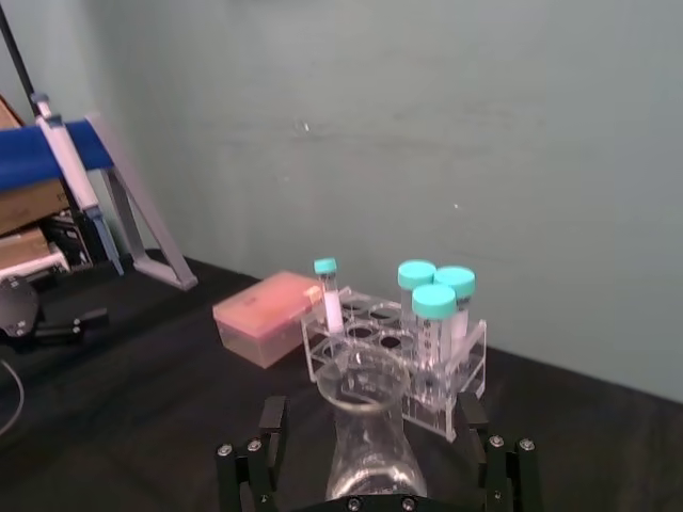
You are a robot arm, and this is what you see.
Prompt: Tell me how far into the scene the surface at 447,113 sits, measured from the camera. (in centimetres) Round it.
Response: 68 centimetres.

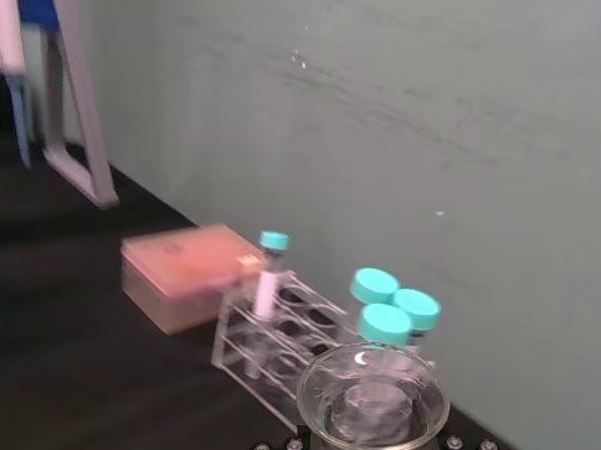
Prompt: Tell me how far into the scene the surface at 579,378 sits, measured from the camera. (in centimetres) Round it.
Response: 62 centimetres.

